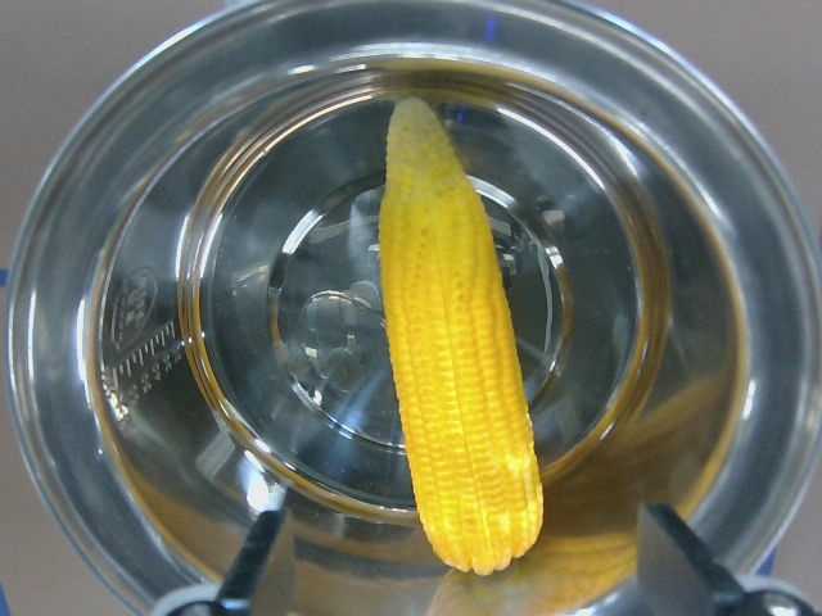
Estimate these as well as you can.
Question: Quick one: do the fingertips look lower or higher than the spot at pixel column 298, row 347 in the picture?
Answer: lower

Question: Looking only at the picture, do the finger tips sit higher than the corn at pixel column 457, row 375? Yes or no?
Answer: no

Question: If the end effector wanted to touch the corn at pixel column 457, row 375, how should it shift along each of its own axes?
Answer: right: 0.2 centimeters / up: 3.1 centimeters / forward: 4.6 centimeters

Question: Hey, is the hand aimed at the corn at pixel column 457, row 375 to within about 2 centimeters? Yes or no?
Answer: no

